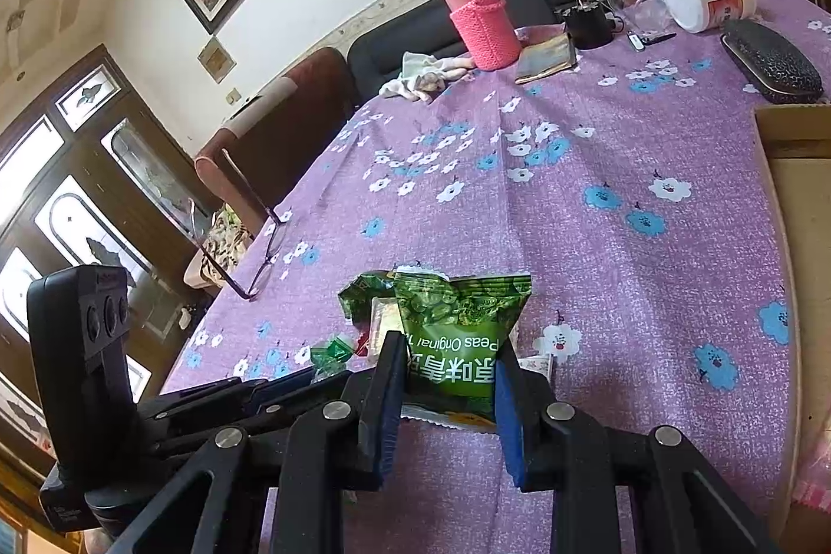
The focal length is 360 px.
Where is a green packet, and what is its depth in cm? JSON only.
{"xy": [456, 323], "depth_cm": 11.4}
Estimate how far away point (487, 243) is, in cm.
25.1
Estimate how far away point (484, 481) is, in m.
0.143
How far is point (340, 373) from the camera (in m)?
0.162
